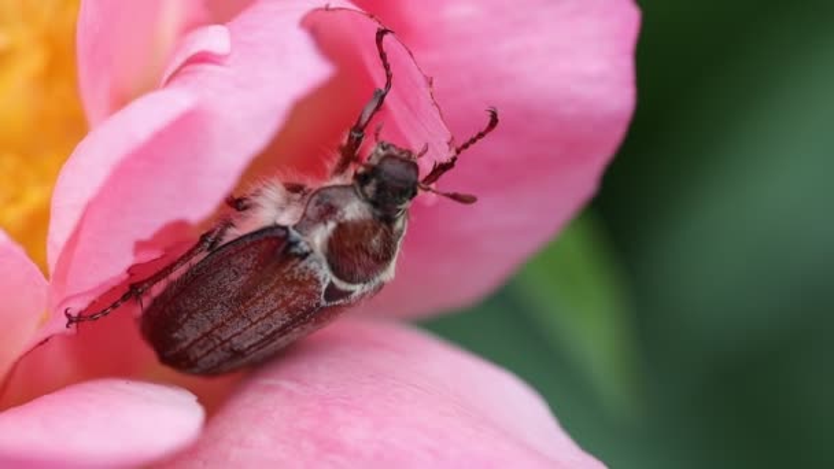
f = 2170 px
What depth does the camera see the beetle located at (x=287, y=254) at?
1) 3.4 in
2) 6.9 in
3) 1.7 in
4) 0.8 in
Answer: 2) 6.9 in
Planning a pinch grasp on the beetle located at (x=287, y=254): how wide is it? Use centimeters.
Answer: 1.2 cm
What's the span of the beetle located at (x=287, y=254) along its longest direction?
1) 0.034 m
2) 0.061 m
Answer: 1) 0.034 m
